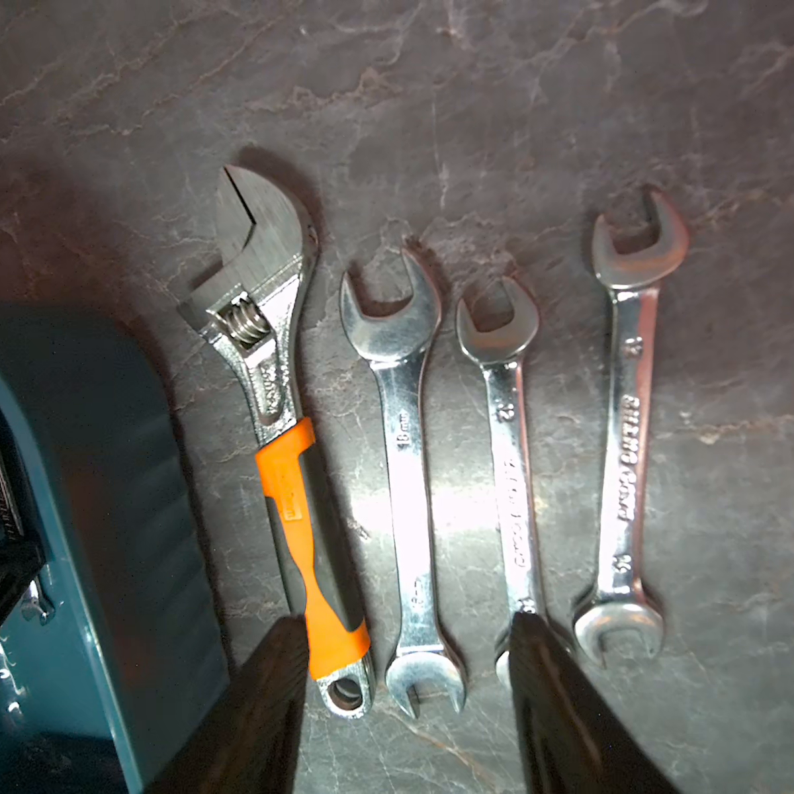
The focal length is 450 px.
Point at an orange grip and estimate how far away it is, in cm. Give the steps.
Location: (293, 478)
Opposite edges: (279, 436), (344, 667)
Size in the image = sqrt((344 - 279)**2 + (667 - 436)**2) = 240 px
Physical size ~ 9.1 cm
Distance from the camera = focal length * physical size / size in the image = 450 * 9.1 / 240 = 17.1 cm
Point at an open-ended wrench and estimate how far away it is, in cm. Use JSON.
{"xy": [390, 340], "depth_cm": 15.3}
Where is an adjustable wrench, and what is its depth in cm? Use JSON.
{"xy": [240, 309], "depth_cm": 15.4}
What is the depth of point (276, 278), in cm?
14.9
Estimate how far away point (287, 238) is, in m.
0.145
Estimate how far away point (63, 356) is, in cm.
13.1
